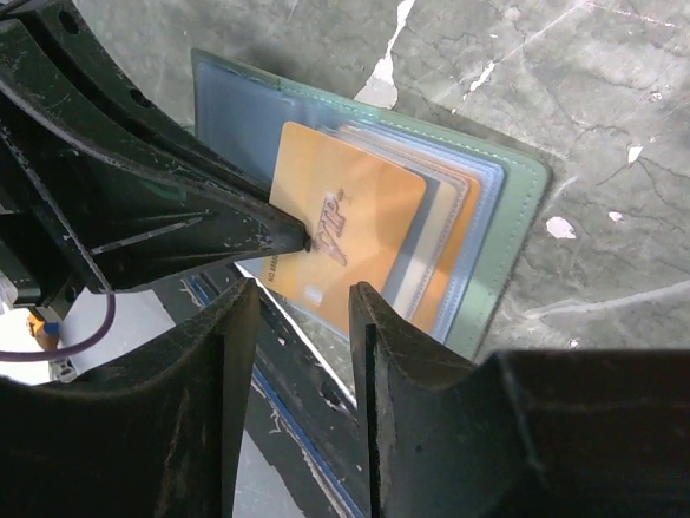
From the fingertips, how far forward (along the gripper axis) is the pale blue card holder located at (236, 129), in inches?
Approximately 2.9 inches.
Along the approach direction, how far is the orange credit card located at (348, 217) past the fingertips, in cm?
Approximately 3.4 centimeters.
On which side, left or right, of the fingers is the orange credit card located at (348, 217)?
Right.
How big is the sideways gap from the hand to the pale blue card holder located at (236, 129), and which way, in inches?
1.3 inches to the left.
